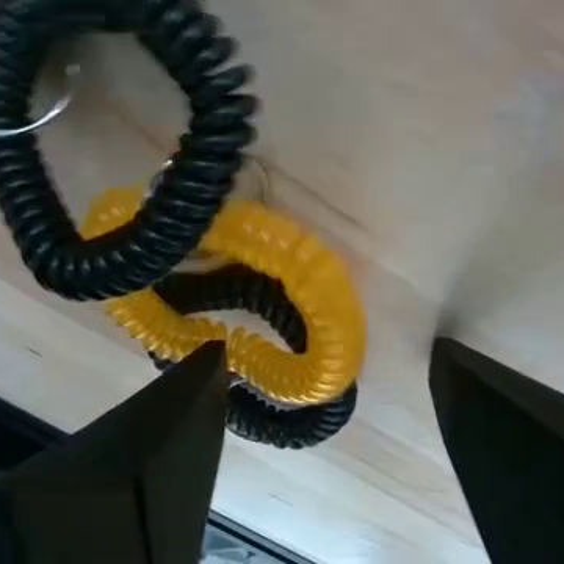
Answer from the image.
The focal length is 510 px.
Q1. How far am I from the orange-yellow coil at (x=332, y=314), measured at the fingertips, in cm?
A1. Approximately 2.3 cm.

